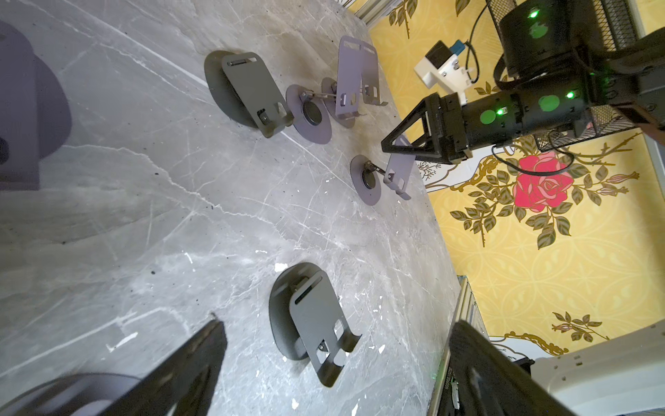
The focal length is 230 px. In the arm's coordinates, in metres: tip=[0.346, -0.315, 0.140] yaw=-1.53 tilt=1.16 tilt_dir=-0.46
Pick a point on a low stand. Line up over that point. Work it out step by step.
Low stand: pixel (308, 321)
Going straight down, the gripper lands at: (207, 331)
Offset right in the picture ≈ 0.081 m
Offset up in the picture ≈ 0.007 m
Picture right, in the arm's axes = (cos(yaw), sin(yaw)) = (cos(-1.53), sin(-1.53)) = (0.041, -0.999)
Picture up, in the arm's axes = (-sin(yaw), cos(yaw)) = (0.999, 0.041)
Move = offset right * picture right + offset up * picture up = 0.081 * (0.041, -0.999) + 0.007 * (0.999, 0.041) = (0.010, -0.081) m
New position = tip + move = (0.346, -0.315) + (0.010, -0.081) = (0.356, -0.396) m
Length of the move = sqrt(0.010^2 + (-0.081)^2) = 0.082 m
Lined up before moving (within 0.02 m)? 0.082 >= 0.02, so no
